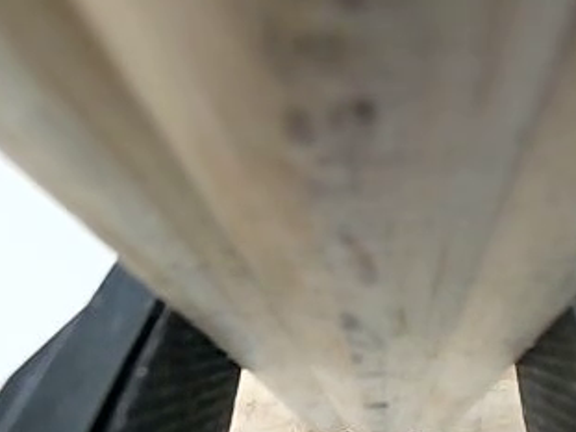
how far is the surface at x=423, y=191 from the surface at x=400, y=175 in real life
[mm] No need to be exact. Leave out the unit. 3
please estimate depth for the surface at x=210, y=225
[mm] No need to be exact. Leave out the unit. 52
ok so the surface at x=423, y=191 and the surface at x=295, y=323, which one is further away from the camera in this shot surface at x=295, y=323
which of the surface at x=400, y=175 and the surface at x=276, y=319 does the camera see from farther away surface at x=276, y=319
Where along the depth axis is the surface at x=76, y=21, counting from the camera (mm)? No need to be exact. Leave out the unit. 35
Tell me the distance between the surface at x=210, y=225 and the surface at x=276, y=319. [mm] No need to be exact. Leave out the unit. 18
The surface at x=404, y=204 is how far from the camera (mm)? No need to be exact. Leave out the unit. 45
